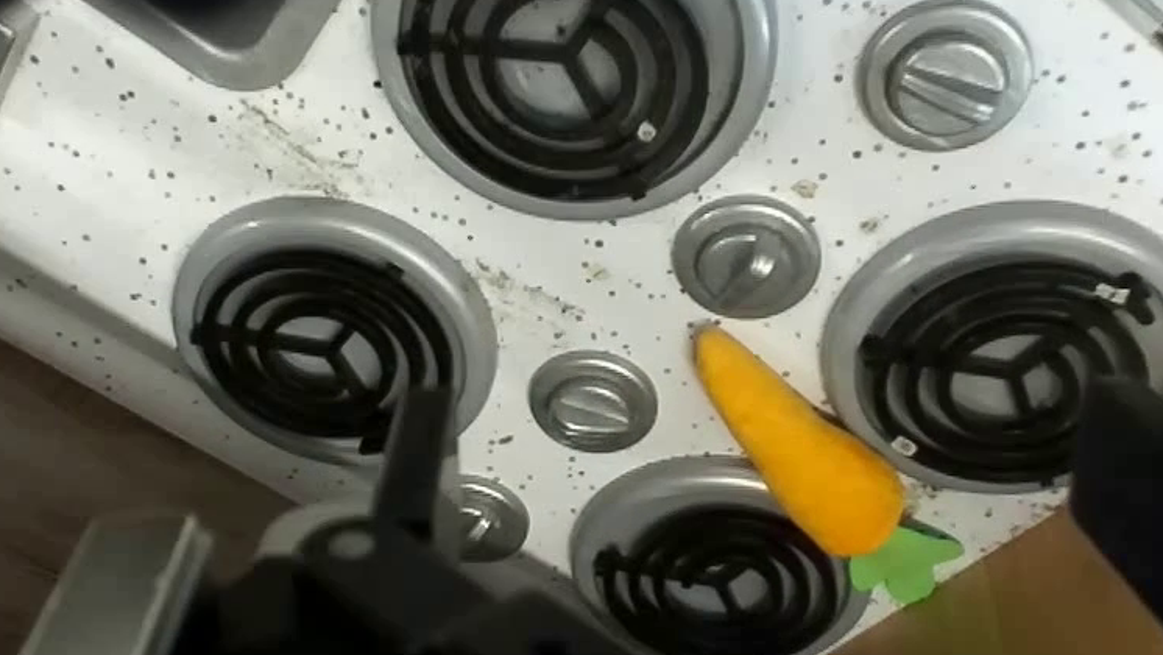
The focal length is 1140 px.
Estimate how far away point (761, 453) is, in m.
0.449
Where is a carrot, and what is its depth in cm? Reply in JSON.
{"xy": [798, 448], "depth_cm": 44.3}
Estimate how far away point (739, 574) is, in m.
0.504
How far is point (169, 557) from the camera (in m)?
0.108
